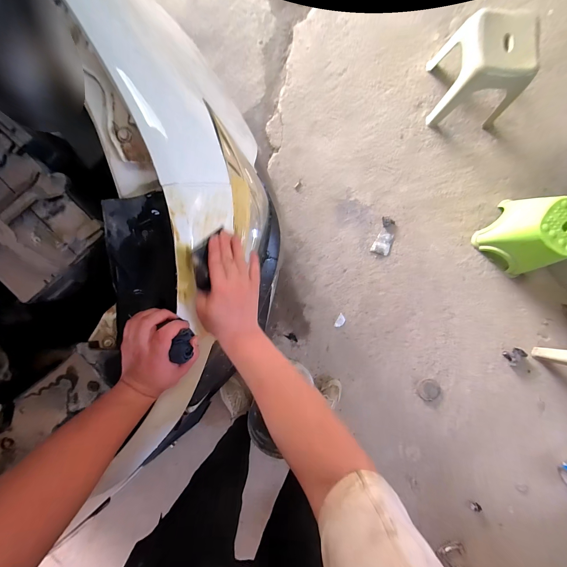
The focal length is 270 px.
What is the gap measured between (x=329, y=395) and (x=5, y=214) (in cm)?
120.7

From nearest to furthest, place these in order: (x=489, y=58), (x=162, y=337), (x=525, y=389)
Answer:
(x=162, y=337) < (x=489, y=58) < (x=525, y=389)

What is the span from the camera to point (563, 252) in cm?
100.8

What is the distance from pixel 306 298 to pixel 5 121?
109.3cm

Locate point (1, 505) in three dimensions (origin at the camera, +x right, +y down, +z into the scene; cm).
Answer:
(-25.0, 19.7, 24.2)

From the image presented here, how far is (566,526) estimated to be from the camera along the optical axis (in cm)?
129.4

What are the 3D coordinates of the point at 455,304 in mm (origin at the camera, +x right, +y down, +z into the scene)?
(882, 108, 1333)

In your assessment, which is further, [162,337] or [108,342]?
[108,342]

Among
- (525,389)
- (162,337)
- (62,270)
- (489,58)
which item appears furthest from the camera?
(525,389)

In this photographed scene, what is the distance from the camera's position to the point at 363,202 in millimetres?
1322

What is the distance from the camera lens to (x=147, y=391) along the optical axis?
0.387m

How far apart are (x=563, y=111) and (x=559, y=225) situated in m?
0.801

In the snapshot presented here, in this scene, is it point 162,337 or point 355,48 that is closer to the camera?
point 162,337

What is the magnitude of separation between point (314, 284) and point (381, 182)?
2.021 ft

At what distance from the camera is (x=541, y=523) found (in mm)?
1307

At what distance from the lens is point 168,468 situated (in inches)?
50.65

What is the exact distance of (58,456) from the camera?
28.8cm

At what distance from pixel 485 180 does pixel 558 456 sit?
1.417m

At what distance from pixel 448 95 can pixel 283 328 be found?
51.69 inches

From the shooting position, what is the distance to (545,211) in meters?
1.050

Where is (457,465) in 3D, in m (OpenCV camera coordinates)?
(0.879, 0.920, 1.319)

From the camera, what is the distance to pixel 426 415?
130.9cm
